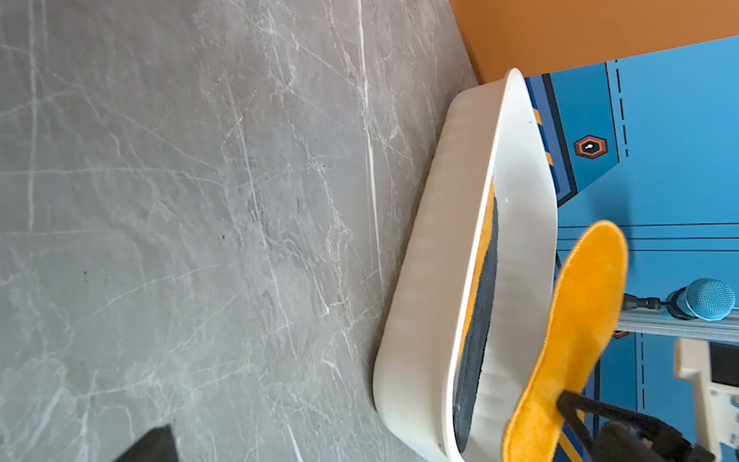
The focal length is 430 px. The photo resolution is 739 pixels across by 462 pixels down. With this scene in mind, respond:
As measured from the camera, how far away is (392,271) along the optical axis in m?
0.36

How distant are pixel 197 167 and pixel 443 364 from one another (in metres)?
0.18

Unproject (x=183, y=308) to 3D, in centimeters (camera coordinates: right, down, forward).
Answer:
(-8.5, 3.3, 20.7)

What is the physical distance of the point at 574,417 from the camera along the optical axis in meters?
0.38

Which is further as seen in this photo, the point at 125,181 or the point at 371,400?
the point at 371,400

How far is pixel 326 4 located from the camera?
0.29 meters

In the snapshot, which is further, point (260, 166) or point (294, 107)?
point (294, 107)

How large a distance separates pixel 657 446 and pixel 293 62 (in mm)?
372

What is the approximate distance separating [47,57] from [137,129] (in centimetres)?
3.8

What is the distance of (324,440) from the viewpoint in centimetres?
28.7

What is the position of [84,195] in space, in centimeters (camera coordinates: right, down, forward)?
(-10.9, -1.3, 17.2)

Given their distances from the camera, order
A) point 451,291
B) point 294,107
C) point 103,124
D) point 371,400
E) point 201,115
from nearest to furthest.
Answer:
point 103,124
point 201,115
point 294,107
point 451,291
point 371,400

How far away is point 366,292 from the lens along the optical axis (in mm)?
326

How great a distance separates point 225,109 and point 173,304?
3.67 inches

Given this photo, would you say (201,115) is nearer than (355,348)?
Yes

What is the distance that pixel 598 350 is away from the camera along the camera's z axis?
394 millimetres

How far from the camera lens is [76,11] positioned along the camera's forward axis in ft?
0.56

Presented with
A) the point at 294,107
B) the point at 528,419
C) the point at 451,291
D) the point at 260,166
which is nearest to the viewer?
the point at 260,166

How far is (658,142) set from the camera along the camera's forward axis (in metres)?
0.56

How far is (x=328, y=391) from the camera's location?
0.29 metres

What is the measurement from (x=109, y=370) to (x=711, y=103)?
63.1 centimetres

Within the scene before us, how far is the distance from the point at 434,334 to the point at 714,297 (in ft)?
1.40

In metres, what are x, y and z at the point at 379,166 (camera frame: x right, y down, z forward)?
(0.008, -0.049, 0.343)
